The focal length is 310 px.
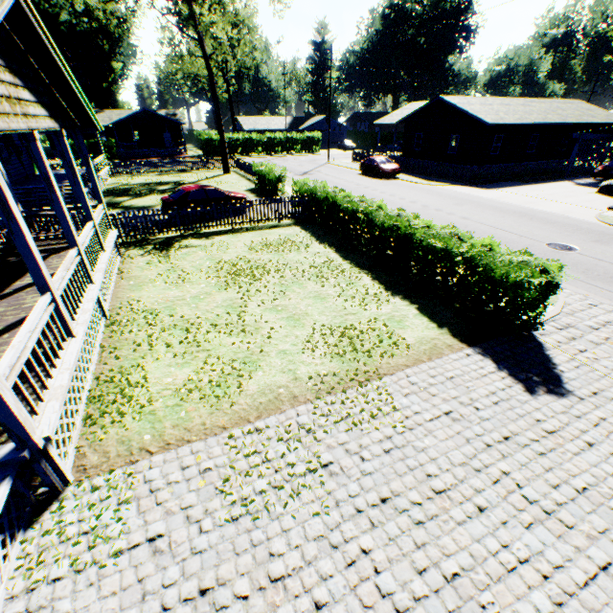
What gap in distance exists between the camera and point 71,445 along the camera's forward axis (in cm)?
502

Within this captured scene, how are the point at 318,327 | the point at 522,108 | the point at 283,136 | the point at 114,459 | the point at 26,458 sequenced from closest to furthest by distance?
the point at 26,458 → the point at 114,459 → the point at 318,327 → the point at 522,108 → the point at 283,136

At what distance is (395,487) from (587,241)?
15.5 meters

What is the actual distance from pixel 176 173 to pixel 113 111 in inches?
1355

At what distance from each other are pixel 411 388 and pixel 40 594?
606cm

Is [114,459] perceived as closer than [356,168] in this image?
Yes

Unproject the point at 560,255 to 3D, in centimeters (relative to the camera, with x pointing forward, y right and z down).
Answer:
(1229, 1020, -205)

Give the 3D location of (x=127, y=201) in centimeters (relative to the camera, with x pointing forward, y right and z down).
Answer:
(2127, -1239, -728)

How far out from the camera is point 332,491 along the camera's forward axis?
448 centimetres

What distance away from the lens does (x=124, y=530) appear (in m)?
4.07

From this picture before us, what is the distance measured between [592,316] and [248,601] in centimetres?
1021

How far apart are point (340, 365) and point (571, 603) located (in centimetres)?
451

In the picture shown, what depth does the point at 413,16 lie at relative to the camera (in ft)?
219

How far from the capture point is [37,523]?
13.6 ft

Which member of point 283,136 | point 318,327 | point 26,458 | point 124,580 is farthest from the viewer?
point 283,136

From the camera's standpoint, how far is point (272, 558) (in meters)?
3.79

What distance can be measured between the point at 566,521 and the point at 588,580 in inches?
25.6

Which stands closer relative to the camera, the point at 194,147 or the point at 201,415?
the point at 201,415

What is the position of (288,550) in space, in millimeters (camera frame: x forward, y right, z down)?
(3867, -224, 3076)

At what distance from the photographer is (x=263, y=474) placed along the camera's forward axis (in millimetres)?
4602

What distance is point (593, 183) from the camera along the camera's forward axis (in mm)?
26328

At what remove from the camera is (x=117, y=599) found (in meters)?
3.48

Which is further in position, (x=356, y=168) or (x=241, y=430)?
(x=356, y=168)
